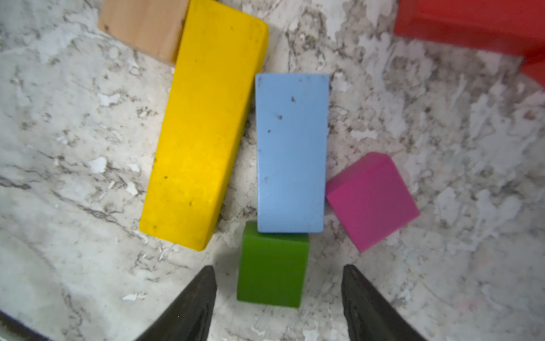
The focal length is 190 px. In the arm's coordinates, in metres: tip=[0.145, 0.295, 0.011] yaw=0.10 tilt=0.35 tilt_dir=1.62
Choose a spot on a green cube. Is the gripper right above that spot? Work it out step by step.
Green cube: pixel (275, 253)
Going straight down, the gripper lands at: (274, 278)
Gap right in the picture ≈ 0.000 m
Gap up in the picture ≈ 0.018 m
Picture right, in the arm's axes = (cos(yaw), sin(yaw)) = (cos(0.10), sin(0.10)) = (0.995, 0.100)
Picture up, in the arm's axes = (-sin(yaw), cos(yaw)) = (-0.100, 0.995)
Move = gap right · picture right + gap up · picture up = 0.000 · (0.995, 0.100) + 0.018 · (-0.100, 0.995) = (-0.002, 0.018) m
Target = tip + move = (0.145, 0.295) + (-0.002, 0.018) = (0.143, 0.313) m
Length of the move = √((-0.002)² + 0.018²) = 0.018 m
Lined up (within 0.02 m)? 0.018 < 0.02, so yes
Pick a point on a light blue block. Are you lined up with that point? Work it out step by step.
Light blue block: pixel (292, 97)
Going straight down, the gripper lands at: (274, 278)
Gap right in the picture ≈ 0.006 m
Gap up in the picture ≈ 0.079 m
Picture right, in the arm's axes = (cos(yaw), sin(yaw)) = (cos(0.10), sin(0.10)) = (0.995, 0.100)
Picture up, in the arm's axes = (-sin(yaw), cos(yaw)) = (-0.100, 0.995)
Move = gap right · picture right + gap up · picture up = 0.006 · (0.995, 0.100) + 0.079 · (-0.100, 0.995) = (-0.002, 0.079) m
Target = tip + move = (0.145, 0.295) + (-0.002, 0.079) = (0.143, 0.374) m
Length of the move = √((-0.002)² + 0.079²) = 0.079 m
Lined up (within 0.02 m)? 0.079 ≥ 0.02, so no
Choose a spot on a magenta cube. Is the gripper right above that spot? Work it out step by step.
Magenta cube: pixel (368, 195)
Going straight down, the gripper lands at: (274, 278)
Gap right in the picture ≈ 0.038 m
Gap up in the picture ≈ 0.042 m
Picture right, in the arm's axes = (cos(yaw), sin(yaw)) = (cos(0.10), sin(0.10)) = (0.995, 0.100)
Picture up, in the arm's axes = (-sin(yaw), cos(yaw)) = (-0.100, 0.995)
Move = gap right · picture right + gap up · picture up = 0.038 · (0.995, 0.100) + 0.042 · (-0.100, 0.995) = (0.034, 0.046) m
Target = tip + move = (0.145, 0.295) + (0.034, 0.046) = (0.179, 0.341) m
Length of the move = √(0.034² + 0.046²) = 0.057 m
Lined up (within 0.02 m)? 0.057 ≥ 0.02, so no
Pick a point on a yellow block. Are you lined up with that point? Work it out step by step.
Yellow block: pixel (224, 38)
Going straight down, the gripper lands at: (274, 278)
Gap right in the picture ≈ -0.020 m
Gap up in the picture ≈ 0.099 m
Picture right, in the arm's axes = (cos(yaw), sin(yaw)) = (cos(0.10), sin(0.10)) = (0.995, 0.100)
Picture up, in the arm's axes = (-sin(yaw), cos(yaw)) = (-0.100, 0.995)
Move = gap right · picture right + gap up · picture up = -0.020 · (0.995, 0.100) + 0.099 · (-0.100, 0.995) = (-0.030, 0.097) m
Target = tip + move = (0.145, 0.295) + (-0.030, 0.097) = (0.115, 0.392) m
Length of the move = √((-0.030)² + 0.097²) = 0.102 m
Lined up (within 0.02 m)? 0.102 ≥ 0.02, so no
